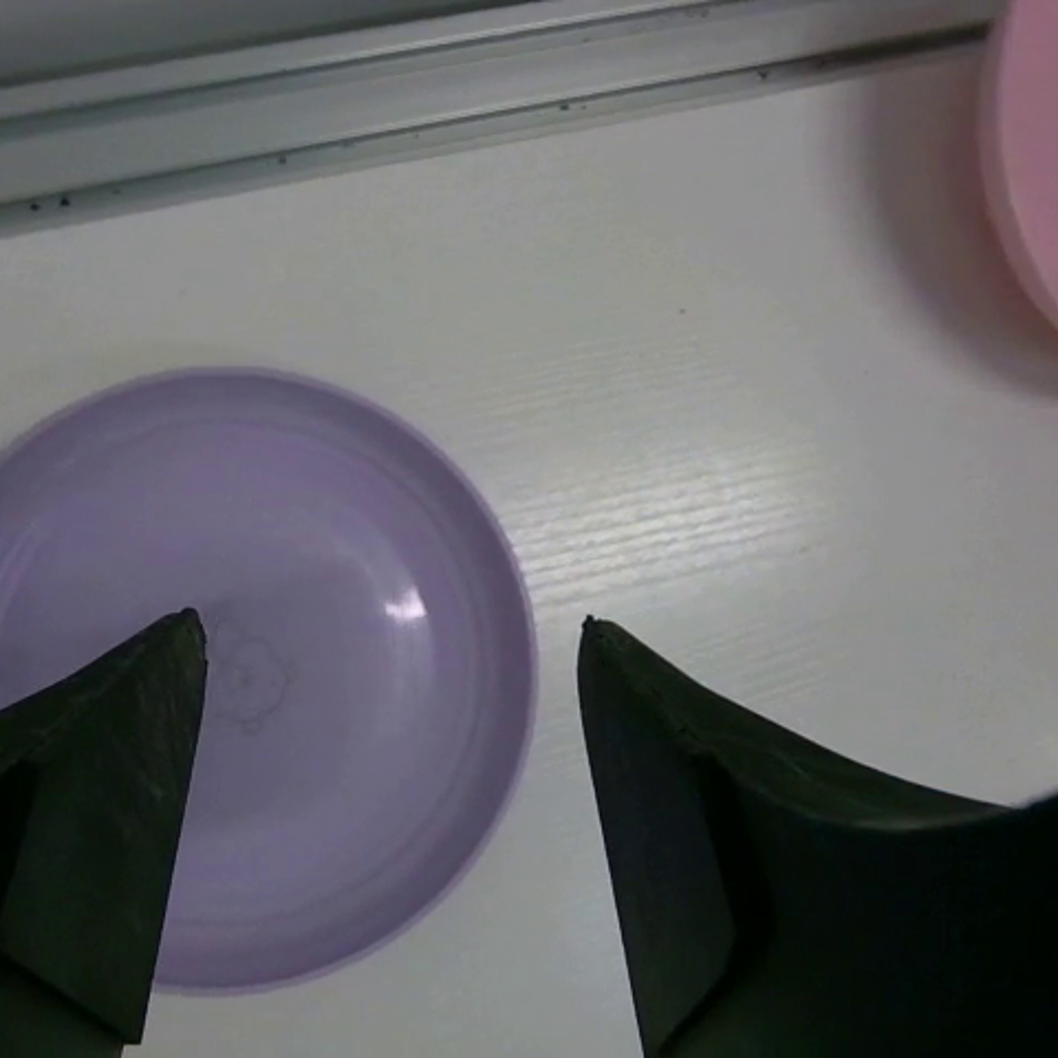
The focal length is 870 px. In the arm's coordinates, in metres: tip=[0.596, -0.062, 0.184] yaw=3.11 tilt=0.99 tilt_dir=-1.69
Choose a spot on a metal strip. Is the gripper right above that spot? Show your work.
Metal strip: at (274, 120)
Where the gripper would land: (354, 635)
Gap right in the image ≈ -0.030 m
Gap up in the image ≈ 0.183 m
Image right, in the arm's axes = (cos(yaw), sin(yaw)) = (cos(3.11), sin(3.11)) = (-1.000, 0.032)
Image up, in the arm's axes = (-sin(yaw), cos(yaw)) = (-0.032, -1.000)
Move = gap right · image right + gap up · image up = -0.030 · (-1.000, 0.032) + 0.183 · (-0.032, -1.000) = (0.024, -0.184) m
Target = tip + move = (0.596, -0.062) + (0.024, -0.184) = (0.620, -0.246) m
Length of the move = √(0.024² + (-0.184)²) = 0.186 m
Lined up (within 0.02 m)? 0.186 ≥ 0.02, so no
